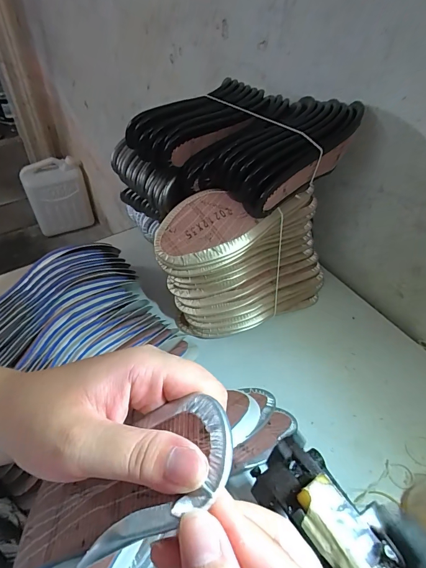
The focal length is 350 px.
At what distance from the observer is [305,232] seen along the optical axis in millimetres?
487

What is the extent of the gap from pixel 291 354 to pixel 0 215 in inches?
72.01

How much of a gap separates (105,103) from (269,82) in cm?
85.1

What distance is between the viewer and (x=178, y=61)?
709 mm

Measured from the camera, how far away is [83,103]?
1306mm

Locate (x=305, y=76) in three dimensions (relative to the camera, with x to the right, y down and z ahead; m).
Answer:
(0.128, -0.286, 0.482)

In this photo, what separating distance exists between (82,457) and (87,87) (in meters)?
1.373

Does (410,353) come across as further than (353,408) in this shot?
Yes

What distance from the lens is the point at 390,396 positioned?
0.436m

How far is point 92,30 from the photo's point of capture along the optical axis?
3.372 feet

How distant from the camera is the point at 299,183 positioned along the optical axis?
0.381 m

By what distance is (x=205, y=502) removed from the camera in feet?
0.438

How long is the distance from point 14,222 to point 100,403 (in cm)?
194.6

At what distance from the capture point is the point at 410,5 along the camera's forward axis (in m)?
0.334

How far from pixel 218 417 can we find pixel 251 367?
31.1 cm

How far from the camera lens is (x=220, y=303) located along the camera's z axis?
44.4 cm

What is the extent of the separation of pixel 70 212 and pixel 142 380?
5.593 ft

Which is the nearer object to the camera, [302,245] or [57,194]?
[302,245]

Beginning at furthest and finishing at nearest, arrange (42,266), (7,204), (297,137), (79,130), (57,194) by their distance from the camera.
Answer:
(7,204)
(57,194)
(79,130)
(42,266)
(297,137)

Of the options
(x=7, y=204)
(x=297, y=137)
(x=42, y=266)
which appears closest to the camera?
(x=297, y=137)

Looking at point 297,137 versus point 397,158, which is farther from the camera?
point 397,158

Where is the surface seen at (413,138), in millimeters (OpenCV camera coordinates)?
(225, -163, 392)

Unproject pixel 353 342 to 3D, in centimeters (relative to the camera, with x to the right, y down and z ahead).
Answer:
(19.7, 8.1, 49.0)
